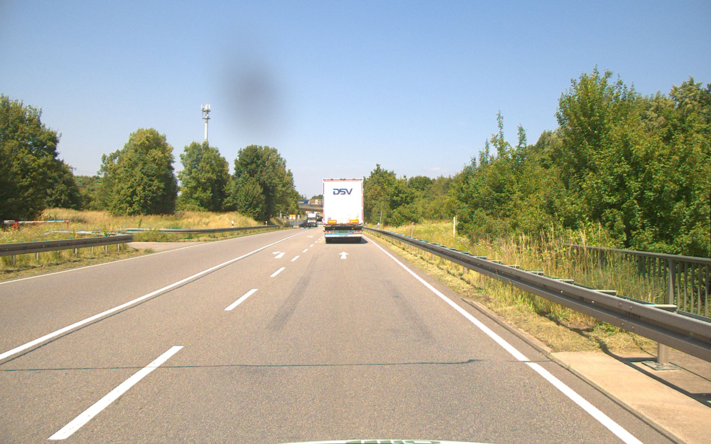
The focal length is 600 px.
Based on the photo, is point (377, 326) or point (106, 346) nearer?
point (106, 346)

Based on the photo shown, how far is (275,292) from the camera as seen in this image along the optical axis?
12.4 meters

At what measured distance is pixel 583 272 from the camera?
8708mm

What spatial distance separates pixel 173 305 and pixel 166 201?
71.0 m

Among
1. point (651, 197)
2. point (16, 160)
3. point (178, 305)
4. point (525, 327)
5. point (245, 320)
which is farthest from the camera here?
point (16, 160)

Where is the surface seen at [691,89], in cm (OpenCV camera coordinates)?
(2288, -851, 4140)

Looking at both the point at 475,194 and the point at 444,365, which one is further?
the point at 475,194

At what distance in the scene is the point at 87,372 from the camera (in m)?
5.87

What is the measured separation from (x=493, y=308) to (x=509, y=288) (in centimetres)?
68

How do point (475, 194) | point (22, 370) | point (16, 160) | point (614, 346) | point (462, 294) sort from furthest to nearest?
point (16, 160) > point (475, 194) > point (462, 294) > point (614, 346) > point (22, 370)

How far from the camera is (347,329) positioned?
8.31 m

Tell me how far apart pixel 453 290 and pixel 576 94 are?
7919mm

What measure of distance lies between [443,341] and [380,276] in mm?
8581

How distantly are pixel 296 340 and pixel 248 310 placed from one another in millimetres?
2631

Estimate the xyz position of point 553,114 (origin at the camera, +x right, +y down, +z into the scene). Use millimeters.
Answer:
(5789, -2966, 17970)

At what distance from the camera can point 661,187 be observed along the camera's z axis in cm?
1489

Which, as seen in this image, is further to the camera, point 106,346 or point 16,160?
point 16,160

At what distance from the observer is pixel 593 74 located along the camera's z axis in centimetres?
1783

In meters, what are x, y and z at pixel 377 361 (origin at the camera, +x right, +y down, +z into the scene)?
(0.18, 1.47, 6.46)

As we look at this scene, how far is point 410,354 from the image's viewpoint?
678 cm

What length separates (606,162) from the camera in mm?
16184

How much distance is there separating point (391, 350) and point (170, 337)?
2.84 m

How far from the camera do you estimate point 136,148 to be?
73.8 m
